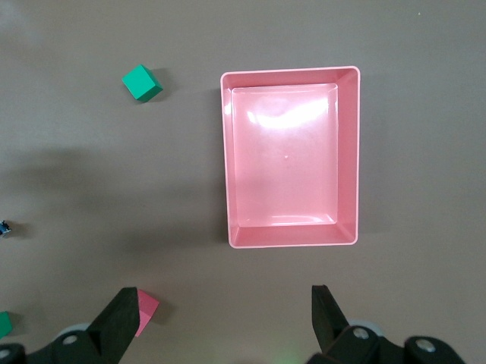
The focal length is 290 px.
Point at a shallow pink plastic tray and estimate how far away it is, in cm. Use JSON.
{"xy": [291, 120], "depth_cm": 61.2}
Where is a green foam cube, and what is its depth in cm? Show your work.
Position in the image: (140, 81)
Endpoints: (132, 71), (152, 97)
Size in the image = sqrt((152 - 132)**2 + (97 - 71)**2) = 33 px
Actual size ~ 6.2 cm
Distance = focal length * actual size / size in the image = 290 * 6.2 / 33 = 54.5 cm
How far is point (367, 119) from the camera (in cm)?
60.7
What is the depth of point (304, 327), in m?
0.689
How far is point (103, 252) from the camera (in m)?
0.677
